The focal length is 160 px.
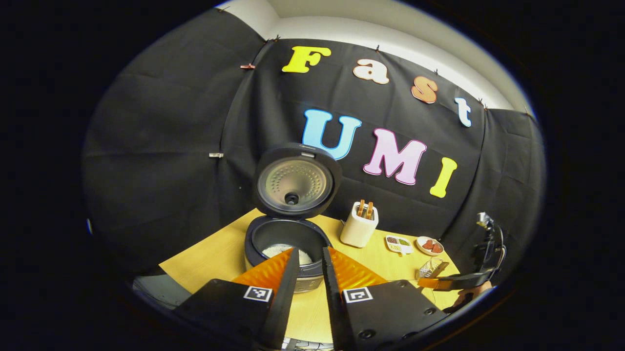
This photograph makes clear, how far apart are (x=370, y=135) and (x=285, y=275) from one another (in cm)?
90.2

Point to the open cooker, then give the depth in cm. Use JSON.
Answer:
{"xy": [287, 243], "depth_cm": 45.3}

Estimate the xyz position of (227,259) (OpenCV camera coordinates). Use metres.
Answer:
(-0.268, 0.288, 0.375)

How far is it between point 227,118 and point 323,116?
630 millimetres

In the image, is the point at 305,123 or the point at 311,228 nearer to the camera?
the point at 311,228

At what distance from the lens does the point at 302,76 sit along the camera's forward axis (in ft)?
2.651

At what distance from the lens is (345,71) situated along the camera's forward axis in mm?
760

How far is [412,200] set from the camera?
848 millimetres

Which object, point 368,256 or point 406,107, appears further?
point 406,107

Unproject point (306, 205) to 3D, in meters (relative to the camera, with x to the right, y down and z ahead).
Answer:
(-0.020, 0.094, 0.461)

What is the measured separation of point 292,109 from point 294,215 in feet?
2.408

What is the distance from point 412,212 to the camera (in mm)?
853

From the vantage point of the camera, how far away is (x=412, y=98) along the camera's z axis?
0.728 metres

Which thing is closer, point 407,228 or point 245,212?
point 407,228

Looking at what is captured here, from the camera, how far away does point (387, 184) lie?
870 millimetres

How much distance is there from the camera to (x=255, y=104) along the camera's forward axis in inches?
34.36

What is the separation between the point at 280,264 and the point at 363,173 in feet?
2.793

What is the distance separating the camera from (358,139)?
85.1 centimetres
